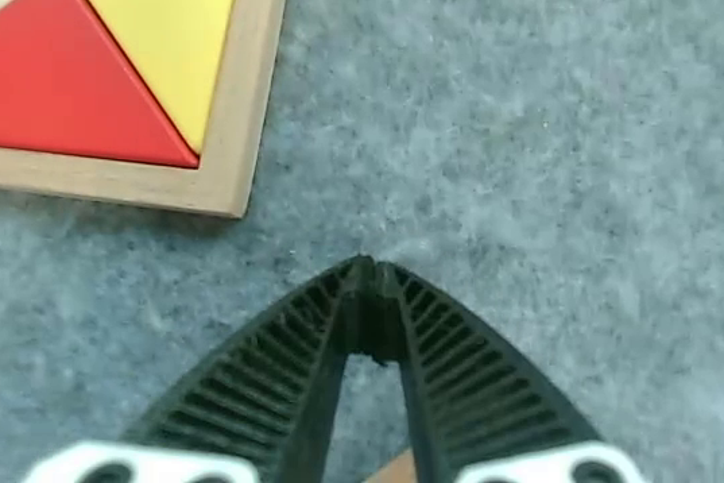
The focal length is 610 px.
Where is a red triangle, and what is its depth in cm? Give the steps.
Pixel: (54, 85)
Edges: (10, 148), (129, 64)
Apparent size = √((129 - 10)² + (148 - 64)²) = 146 px
Real size ≈ 3.5 cm
Depth = focal length × real size / apparent size = 610 × 3.5 / 146 = 14.6 cm
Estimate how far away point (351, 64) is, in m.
0.154
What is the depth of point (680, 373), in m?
0.133
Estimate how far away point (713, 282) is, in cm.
13.6
